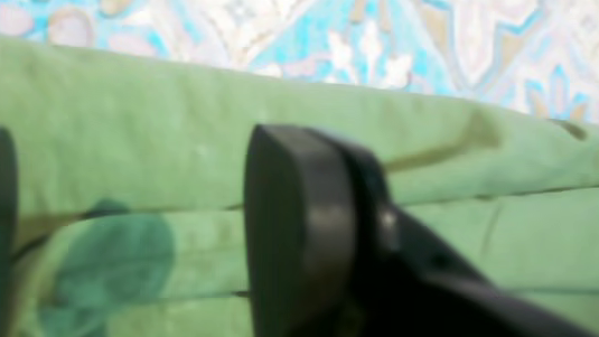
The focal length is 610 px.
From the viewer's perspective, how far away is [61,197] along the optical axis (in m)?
0.148

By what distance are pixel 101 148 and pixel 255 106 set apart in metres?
0.058

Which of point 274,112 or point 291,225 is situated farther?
point 274,112

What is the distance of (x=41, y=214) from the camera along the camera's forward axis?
0.465ft

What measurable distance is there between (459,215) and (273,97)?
3.09 inches

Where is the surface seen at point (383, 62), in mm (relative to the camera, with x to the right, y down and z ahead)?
(32, -43, 266)

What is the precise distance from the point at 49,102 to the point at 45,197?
2.6 cm

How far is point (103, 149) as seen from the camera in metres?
0.162

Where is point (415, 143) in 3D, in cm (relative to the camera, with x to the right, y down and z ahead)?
(3.8, -0.8, 22.6)

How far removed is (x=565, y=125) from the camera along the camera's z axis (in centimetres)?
28.0

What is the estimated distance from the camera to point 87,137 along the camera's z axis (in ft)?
0.521

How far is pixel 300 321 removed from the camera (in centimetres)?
8.9

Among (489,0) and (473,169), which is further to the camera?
(489,0)

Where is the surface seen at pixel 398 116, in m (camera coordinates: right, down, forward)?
(0.032, -0.018, 0.229)

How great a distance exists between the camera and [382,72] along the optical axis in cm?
26.6

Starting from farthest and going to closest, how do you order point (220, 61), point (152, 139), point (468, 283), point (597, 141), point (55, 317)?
point (597, 141)
point (220, 61)
point (152, 139)
point (55, 317)
point (468, 283)

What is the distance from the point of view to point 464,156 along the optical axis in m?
0.234

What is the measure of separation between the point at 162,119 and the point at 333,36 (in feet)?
0.319

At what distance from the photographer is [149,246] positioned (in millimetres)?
160

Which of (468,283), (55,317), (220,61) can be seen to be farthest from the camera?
(220,61)

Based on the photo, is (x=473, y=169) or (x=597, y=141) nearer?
(x=473, y=169)

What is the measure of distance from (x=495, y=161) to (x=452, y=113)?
0.075ft

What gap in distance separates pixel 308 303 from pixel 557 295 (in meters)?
0.207
